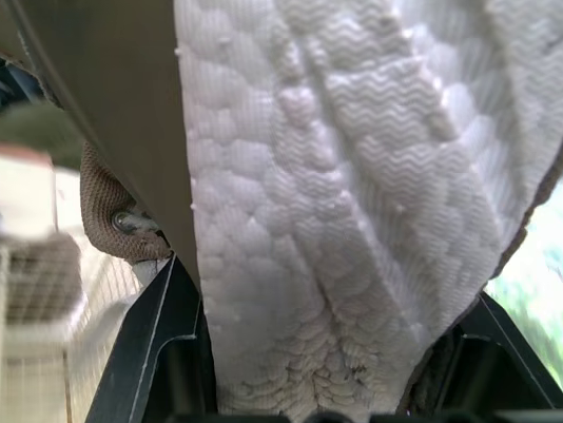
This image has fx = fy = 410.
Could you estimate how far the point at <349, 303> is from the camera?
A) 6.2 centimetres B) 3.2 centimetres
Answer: A) 6.2 centimetres
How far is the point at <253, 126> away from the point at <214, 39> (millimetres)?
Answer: 15 millimetres
